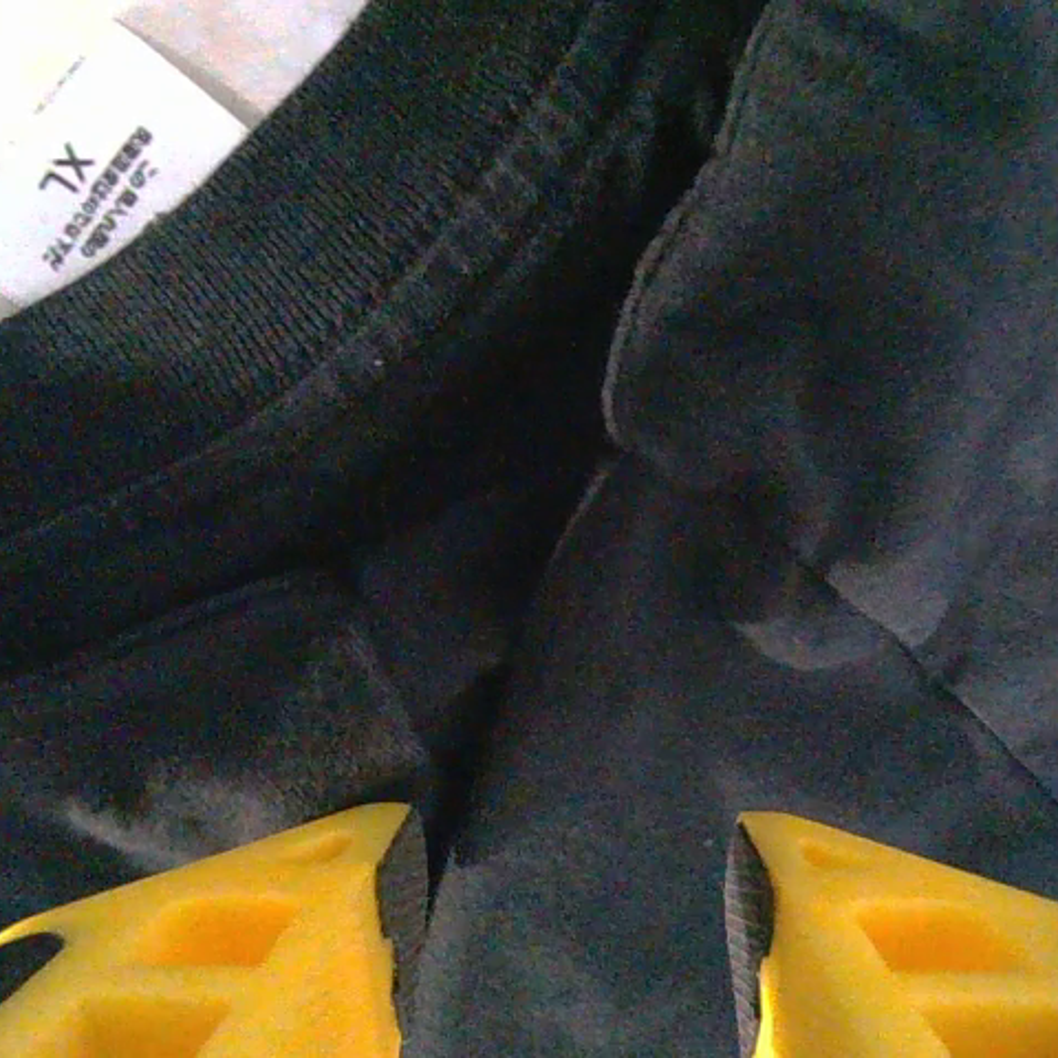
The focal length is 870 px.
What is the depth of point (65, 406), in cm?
9.3
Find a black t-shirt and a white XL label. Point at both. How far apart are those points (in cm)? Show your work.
Black t-shirt: at (761, 441), depth ~ 11.3 cm
White XL label: at (89, 186), depth ~ 9.3 cm
Difference across the image ~ 8.1 cm
Depth difference = 11.3 - 9.3 = 2.0 cm
Distance = sqrt(difference across the image**2 + depth difference**2) = sqrt(8.1**2 + 2.0**2) = 8.3 cm
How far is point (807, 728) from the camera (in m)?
0.127
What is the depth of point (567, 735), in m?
0.112
